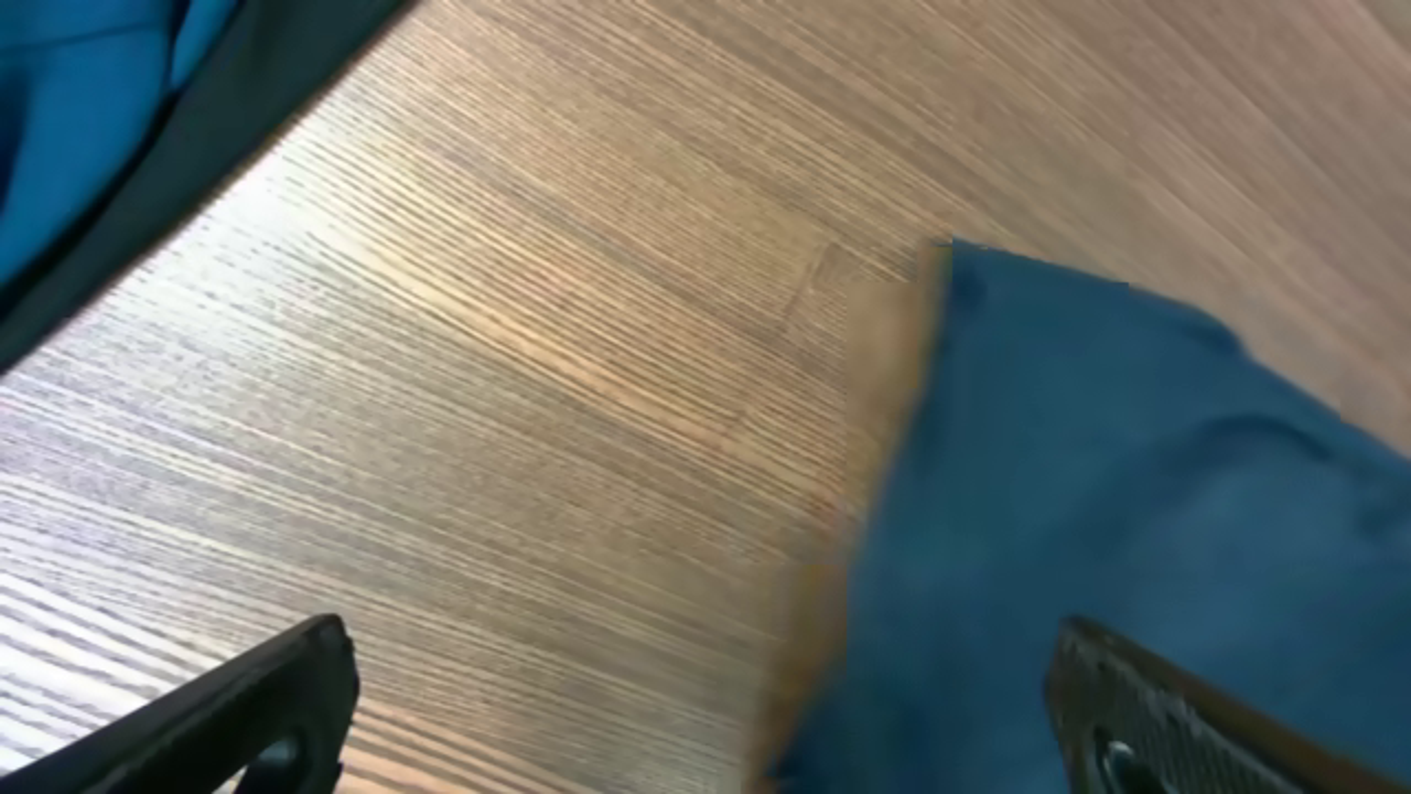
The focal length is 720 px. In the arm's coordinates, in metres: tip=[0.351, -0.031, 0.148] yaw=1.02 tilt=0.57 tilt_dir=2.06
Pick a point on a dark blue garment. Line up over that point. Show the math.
Dark blue garment: at (1129, 486)
Where the gripper would land: (559, 505)
Error right in the image ≈ 0.262 m
Error up in the image ≈ 0.001 m
Image right, in the arm's axes = (cos(yaw), sin(yaw)) = (cos(1.02), sin(1.02)) = (0.523, 0.852)
Image up, in the arm's axes = (-sin(yaw), cos(yaw)) = (-0.852, 0.523)
Move = error right × image right + error up × image up = 0.262 × (0.523, 0.852) + 0.001 × (-0.852, 0.523) = (0.136, 0.224) m
New position = tip + move = (0.351, -0.031) + (0.136, 0.224) = (0.487, 0.193) m
Distance to move = √(0.136² + 0.224²) = 0.262 m
Lined up to begin with (within 0.02 m)? 0.262 ≥ 0.02, so no
